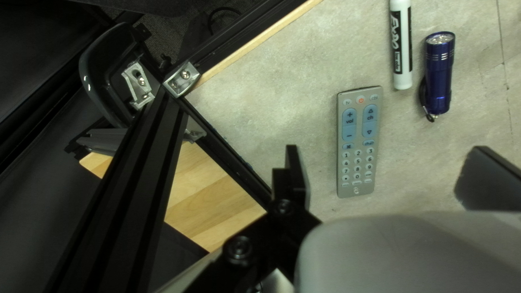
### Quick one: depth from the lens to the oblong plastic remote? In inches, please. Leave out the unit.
13.2

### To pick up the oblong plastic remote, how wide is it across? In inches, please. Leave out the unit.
1.9

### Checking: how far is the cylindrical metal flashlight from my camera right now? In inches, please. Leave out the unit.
11.8

